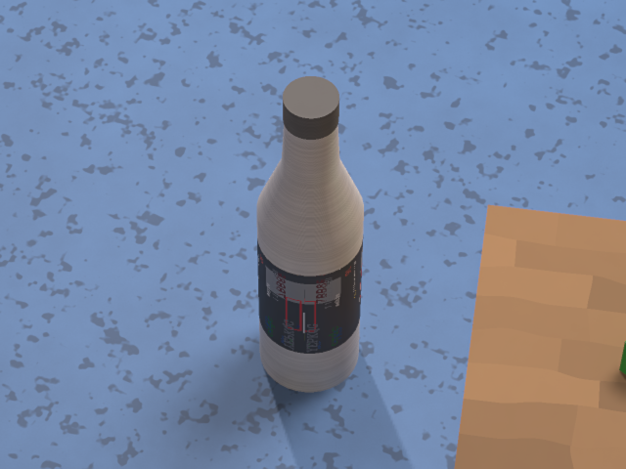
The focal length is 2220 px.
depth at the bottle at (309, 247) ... 1.22 m
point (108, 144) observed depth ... 1.45 m
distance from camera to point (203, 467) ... 1.30 m
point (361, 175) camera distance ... 1.43 m
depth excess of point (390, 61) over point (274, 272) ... 0.25 m
